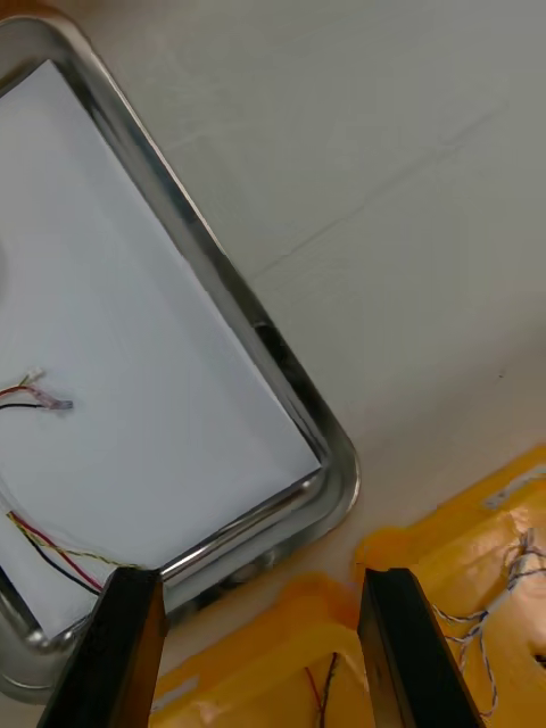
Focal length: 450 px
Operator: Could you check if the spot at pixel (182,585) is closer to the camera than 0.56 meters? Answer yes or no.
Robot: Yes.
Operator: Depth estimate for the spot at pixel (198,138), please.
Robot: 0.276 meters.
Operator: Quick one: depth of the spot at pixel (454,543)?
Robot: 0.223 meters.
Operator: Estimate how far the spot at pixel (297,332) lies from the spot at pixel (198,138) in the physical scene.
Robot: 0.135 meters.
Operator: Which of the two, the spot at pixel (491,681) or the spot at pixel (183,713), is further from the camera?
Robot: The spot at pixel (491,681).
